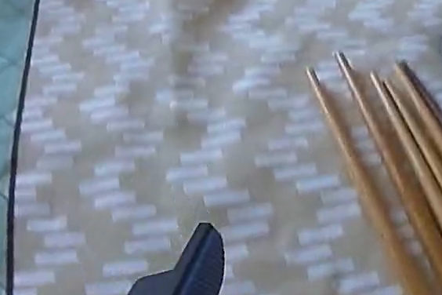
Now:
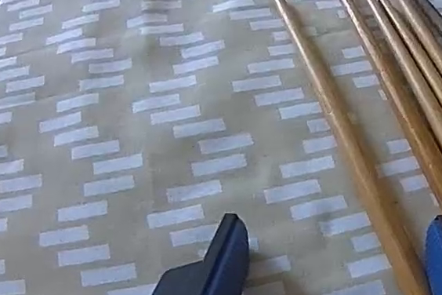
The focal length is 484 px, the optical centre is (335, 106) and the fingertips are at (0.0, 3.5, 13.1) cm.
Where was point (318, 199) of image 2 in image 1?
[331, 262]
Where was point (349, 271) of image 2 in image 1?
out of view
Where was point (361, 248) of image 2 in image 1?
out of view
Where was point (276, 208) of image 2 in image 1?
[295, 269]
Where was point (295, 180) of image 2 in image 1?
[310, 245]
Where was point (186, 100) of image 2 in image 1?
[213, 172]
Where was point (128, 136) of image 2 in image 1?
[164, 202]
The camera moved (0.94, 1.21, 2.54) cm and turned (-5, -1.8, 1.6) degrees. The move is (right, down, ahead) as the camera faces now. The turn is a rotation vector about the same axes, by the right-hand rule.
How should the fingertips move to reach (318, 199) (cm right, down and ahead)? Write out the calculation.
Match in image 1: (331, 262)
Lens distortion: small
Without the rotation = (331, 262) rotated by (5, 1.8, -1.6) degrees = (350, 216)
Disparity in x = 350 - 318 = 32 px
Pixels from centre = 350 - 335 = 15 px
Depth = (focal length * move right - pixels from centre * move ahead) / disparity = (484 * 0.94 - 15 * 2.54) / 32 = (454.96 - 38.1) / 32 = 416.86 / 32 = 13.0 cm
Right of the camera = (x - centre x) * depth / focal length = (318 - 335) * 13.0 / 484 = -0.5 cm
Down from the camera = (y - centre y) * depth / focal length = (199 - 106) * 13.0 / 484 = 2.5 cm
From the fingertips = (right, down, depth) - fingertips = (-0.5, 2.5, 13.0) - (0.0, 3.5, 13.1) = (-0.5, -1.0, -0.1) cm
Between the fingers? yes
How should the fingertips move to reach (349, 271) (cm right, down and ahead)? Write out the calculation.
Match in image 1: out of view, so can't triangulate
Depth ≈ 12.3 cm
Right of the camera ≈ 0.4 cm
Down from the camera ≈ 4.4 cm
From the fingertips = (right, down, depth) - fingertips = (0.4, 4.4, 12.3) - (0.0, 3.5, 13.1) = (0.4, 0.9, -0.8) cm
Between the fingers? yes
